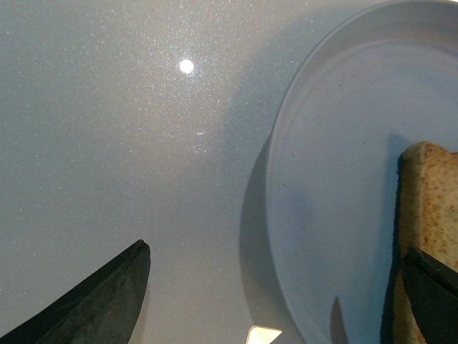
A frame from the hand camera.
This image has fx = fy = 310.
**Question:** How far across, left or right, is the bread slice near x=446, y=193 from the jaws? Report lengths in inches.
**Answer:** right: 3.3 inches

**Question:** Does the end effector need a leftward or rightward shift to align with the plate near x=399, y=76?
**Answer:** right

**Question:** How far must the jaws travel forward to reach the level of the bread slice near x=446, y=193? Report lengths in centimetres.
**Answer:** around 4.3 centimetres

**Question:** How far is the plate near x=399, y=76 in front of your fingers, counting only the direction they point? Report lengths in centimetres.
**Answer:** around 9.7 centimetres

